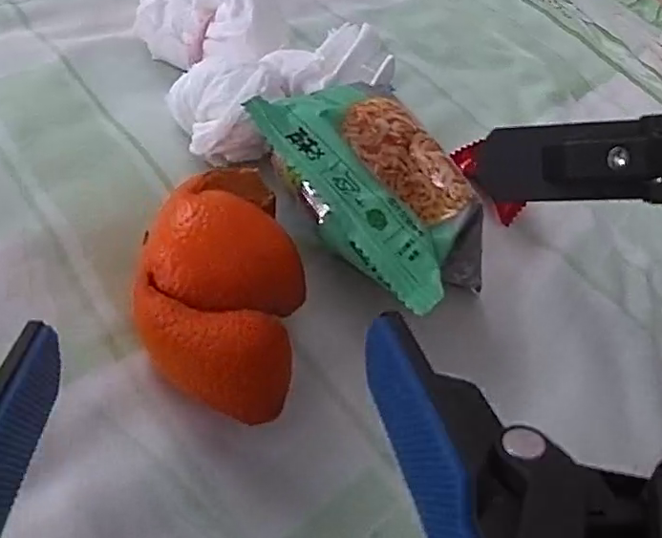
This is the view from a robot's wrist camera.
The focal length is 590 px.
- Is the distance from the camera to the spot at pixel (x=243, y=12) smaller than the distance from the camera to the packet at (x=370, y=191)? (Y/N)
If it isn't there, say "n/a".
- N.
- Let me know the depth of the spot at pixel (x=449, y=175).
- 18.1 centimeters.
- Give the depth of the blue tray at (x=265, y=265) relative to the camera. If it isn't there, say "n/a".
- n/a
